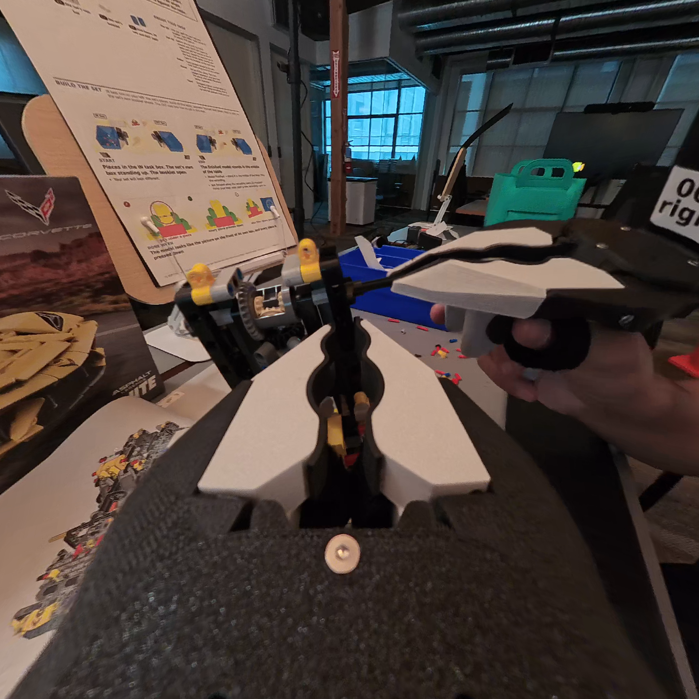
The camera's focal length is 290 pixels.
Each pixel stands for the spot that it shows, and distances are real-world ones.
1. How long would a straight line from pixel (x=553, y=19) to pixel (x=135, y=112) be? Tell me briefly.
Around 6.403 m, point to point.
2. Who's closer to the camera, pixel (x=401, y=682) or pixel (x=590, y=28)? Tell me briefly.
Pixel (x=401, y=682).
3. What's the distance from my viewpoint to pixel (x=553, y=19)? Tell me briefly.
Roughly 4.044 m.
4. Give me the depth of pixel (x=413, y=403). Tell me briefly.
That's 0.086 m.
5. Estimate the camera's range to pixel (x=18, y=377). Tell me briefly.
Somewhere near 0.271 m.
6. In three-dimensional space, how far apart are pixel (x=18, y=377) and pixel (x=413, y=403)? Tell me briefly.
Best guess: 0.374 m.
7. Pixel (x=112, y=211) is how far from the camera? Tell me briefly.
0.350 m from the camera.
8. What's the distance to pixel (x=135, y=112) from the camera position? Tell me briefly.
Looks like 0.377 m.
